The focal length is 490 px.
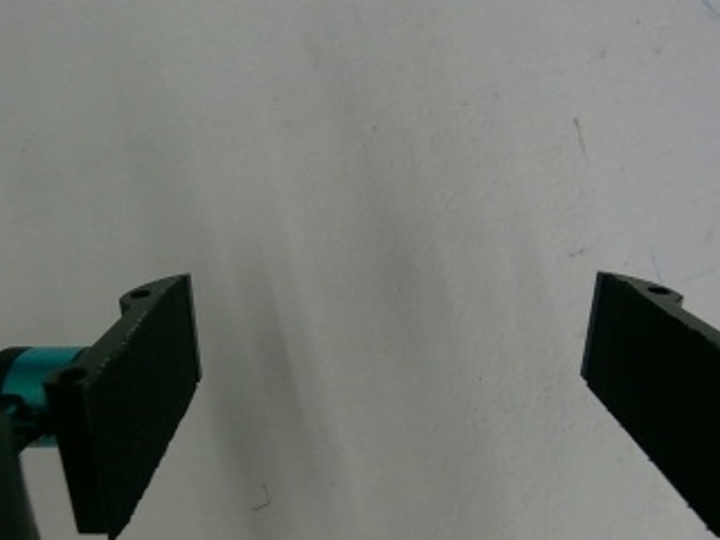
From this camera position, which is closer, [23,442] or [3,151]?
[23,442]

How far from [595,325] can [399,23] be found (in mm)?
115

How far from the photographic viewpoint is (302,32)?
153 mm

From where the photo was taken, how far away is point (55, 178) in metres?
0.137

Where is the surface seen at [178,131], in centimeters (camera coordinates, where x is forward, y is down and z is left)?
(14.4, -4.2, 5.4)

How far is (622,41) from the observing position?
176 millimetres

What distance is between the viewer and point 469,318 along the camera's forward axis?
160mm

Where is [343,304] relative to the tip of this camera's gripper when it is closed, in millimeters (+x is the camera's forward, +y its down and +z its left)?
(39, 4, 9)

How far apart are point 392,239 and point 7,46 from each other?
126 mm

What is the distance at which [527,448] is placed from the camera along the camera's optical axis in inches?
6.36

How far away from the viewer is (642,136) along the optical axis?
0.176 meters

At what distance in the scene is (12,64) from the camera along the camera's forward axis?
136 mm

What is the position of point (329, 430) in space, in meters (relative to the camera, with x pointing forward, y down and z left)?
(0.149, 0.049, 0.009)

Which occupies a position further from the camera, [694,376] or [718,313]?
[718,313]

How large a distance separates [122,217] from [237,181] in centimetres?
3.5

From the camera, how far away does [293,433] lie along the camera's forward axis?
14.7cm

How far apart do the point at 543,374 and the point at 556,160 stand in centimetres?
7.2

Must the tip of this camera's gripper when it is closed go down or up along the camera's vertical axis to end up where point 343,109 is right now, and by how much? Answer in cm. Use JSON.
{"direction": "up", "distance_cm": 5.7}

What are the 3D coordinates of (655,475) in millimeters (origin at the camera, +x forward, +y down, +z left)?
(170, 70, -101)

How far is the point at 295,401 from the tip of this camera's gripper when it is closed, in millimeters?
54

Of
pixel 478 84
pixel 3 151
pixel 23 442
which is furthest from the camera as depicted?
pixel 478 84

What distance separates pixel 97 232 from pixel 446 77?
0.392ft

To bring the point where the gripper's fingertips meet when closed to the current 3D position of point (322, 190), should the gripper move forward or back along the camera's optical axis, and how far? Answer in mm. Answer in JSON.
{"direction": "forward", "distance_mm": 40}

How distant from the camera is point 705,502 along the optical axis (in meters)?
0.072

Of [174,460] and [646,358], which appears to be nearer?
[646,358]

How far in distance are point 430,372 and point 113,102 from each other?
127mm

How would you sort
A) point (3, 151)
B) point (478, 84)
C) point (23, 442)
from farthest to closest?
point (478, 84), point (3, 151), point (23, 442)
